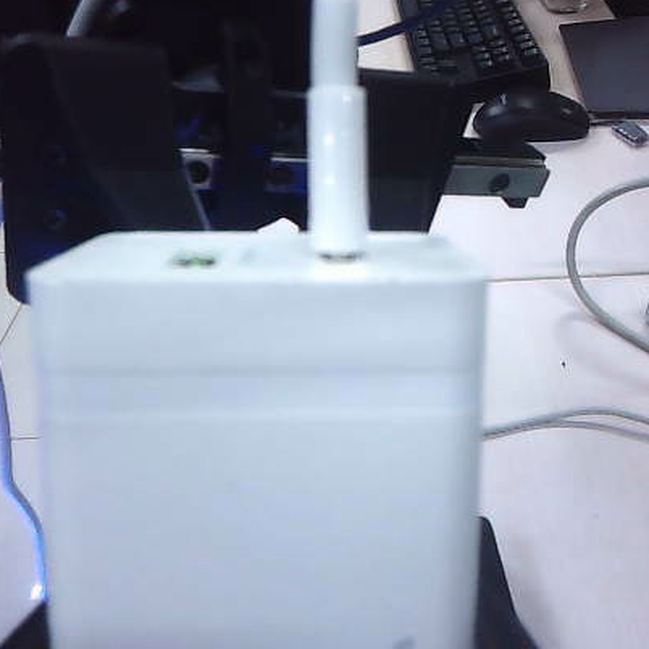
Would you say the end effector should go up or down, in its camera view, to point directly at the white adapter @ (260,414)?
Up.
